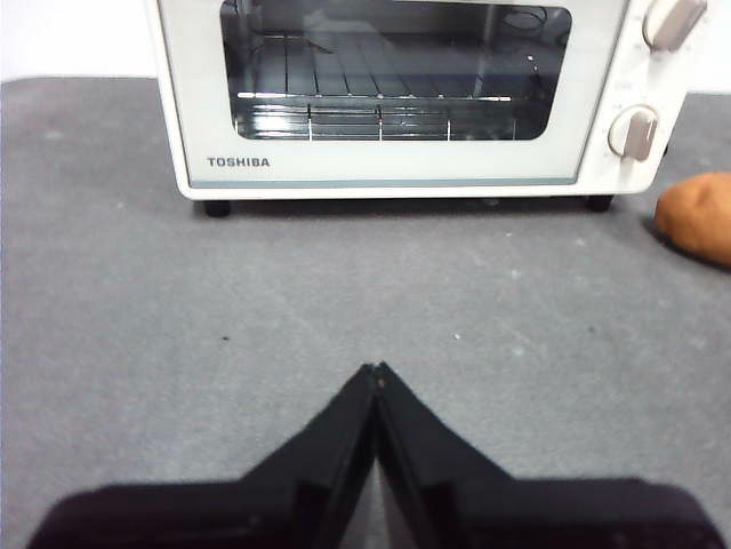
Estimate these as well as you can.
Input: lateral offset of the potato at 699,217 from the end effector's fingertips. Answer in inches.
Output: 9.1in to the right.
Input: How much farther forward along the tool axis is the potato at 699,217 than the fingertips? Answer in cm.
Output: About 25.6cm.
